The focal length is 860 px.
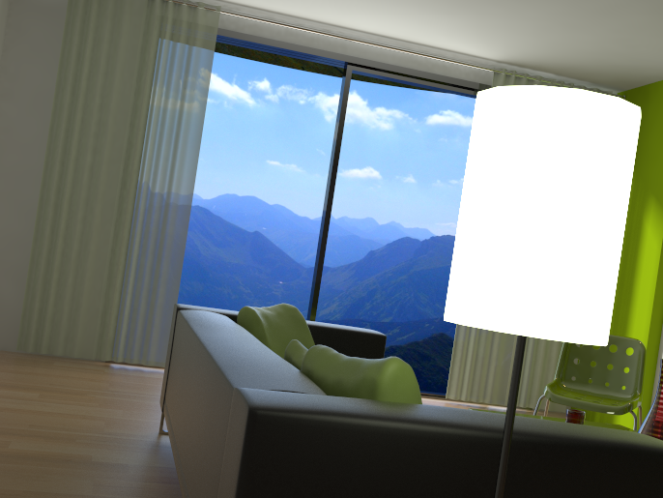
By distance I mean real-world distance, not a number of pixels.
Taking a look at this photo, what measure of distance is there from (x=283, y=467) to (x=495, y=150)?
72cm

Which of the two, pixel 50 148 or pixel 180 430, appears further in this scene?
pixel 50 148

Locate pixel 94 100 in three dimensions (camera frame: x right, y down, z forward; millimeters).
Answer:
(-1617, -1014, 5882)

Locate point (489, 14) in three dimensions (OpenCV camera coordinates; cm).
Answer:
(100, -149, 546)

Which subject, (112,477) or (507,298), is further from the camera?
(112,477)

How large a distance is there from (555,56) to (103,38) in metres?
3.18

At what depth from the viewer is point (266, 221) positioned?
12.6 m

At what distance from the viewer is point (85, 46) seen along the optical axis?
5.87m

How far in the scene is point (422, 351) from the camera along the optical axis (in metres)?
12.6

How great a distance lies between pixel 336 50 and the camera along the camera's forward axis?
253 inches

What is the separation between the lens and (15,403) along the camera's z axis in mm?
4272

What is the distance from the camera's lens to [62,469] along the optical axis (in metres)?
3.24

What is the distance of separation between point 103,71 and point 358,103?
7197 millimetres

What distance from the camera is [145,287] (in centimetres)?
599

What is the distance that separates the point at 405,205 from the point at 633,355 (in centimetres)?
812

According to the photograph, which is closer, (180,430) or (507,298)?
(507,298)

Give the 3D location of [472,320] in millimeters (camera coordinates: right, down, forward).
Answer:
(228, 116, 1388)

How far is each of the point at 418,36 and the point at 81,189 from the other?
2.61 metres

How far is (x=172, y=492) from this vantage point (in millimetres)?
3141

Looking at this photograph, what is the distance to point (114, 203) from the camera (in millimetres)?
5920

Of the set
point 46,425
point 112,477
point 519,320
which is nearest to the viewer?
point 519,320

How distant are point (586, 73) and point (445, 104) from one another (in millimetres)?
6262

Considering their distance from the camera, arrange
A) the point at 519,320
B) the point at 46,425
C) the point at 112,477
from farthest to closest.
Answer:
the point at 46,425 → the point at 112,477 → the point at 519,320
